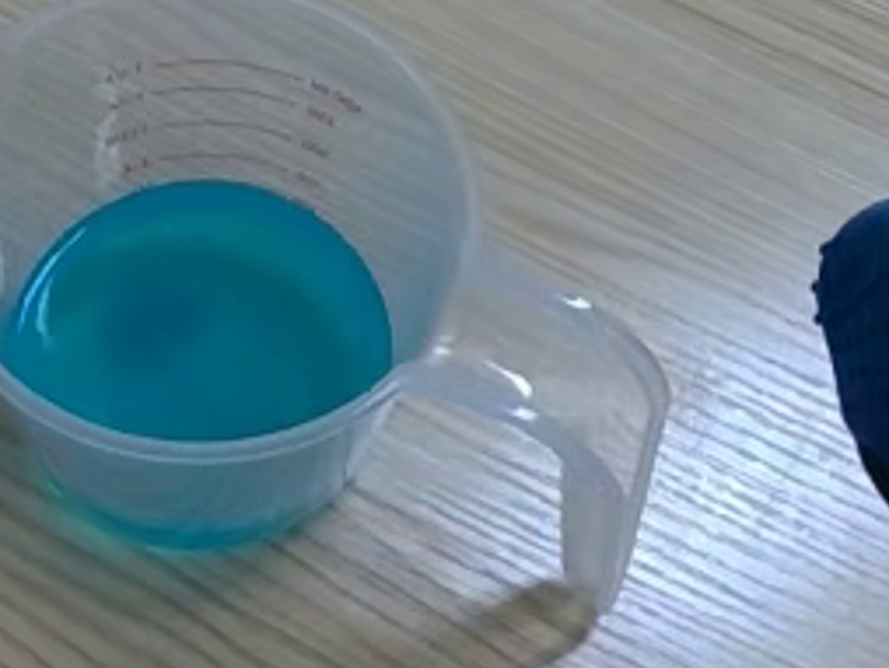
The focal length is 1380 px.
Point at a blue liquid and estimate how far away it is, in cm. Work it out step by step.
Pixel: (197, 309)
Edge pixels: (15, 311), (383, 311)
Apparent size = 383 - 15 = 368 px
Actual size ≈ 7.7 cm
Depth = focal length · actual size / apparent size = 1380 · 7.7 / 368 = 28.9 cm
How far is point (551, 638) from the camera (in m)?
0.287
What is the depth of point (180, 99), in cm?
27.1
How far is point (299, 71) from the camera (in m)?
0.264
